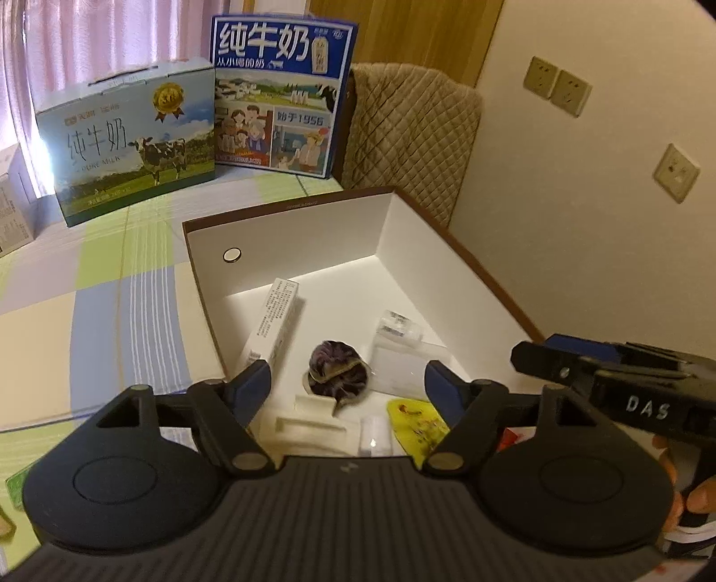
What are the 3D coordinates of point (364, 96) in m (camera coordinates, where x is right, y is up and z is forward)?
(0.030, 0.364, 0.573)

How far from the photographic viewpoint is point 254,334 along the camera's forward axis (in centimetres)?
29.9

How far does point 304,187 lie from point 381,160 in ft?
0.778

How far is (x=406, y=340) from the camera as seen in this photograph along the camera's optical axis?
0.370m

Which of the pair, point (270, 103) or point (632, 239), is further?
point (632, 239)

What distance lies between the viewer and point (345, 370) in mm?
297

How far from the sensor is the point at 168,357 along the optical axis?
30.6 cm

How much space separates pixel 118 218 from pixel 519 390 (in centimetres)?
57.8

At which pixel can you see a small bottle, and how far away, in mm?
[399, 326], 377 mm

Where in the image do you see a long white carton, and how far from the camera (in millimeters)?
[273,323], 313 millimeters

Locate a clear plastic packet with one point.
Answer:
(398,363)

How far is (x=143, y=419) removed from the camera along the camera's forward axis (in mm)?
66

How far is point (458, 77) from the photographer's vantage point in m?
0.697

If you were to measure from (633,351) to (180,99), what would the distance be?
0.567 meters

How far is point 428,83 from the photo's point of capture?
2.074 ft

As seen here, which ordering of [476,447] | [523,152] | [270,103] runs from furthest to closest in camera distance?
1. [523,152]
2. [270,103]
3. [476,447]

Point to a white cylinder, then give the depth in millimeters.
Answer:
(374, 432), 271 millimeters

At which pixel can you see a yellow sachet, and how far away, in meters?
(416,419), 0.305 meters

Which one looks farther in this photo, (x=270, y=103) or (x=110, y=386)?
(x=270, y=103)

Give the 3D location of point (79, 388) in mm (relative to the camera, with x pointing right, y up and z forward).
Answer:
(-282, -108, 252)

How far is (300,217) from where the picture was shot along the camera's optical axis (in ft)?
1.113

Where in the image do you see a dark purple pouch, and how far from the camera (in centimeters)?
[336, 367], 29.6 centimeters

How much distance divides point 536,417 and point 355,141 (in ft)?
2.154
